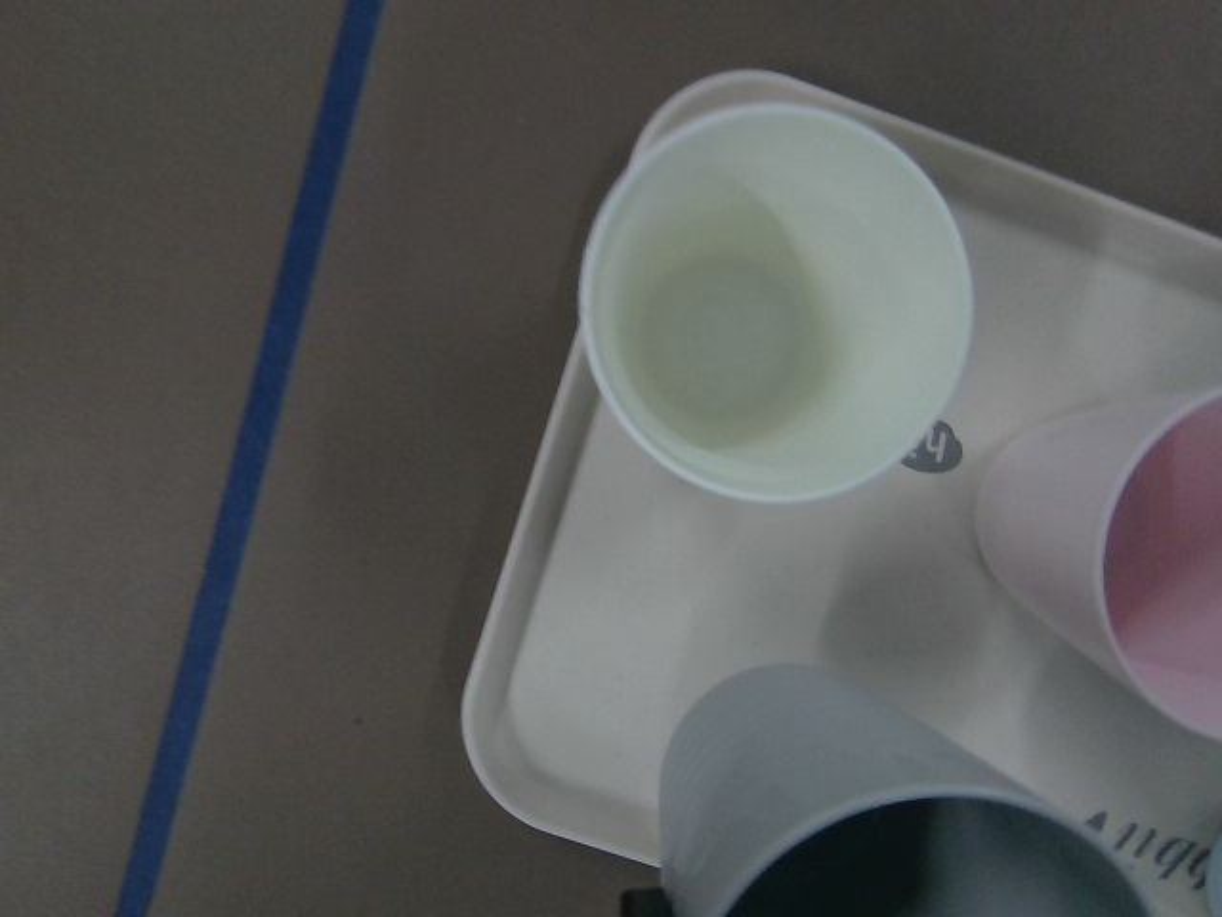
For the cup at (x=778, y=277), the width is 77 mm.
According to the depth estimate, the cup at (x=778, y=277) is 256 mm from the camera.
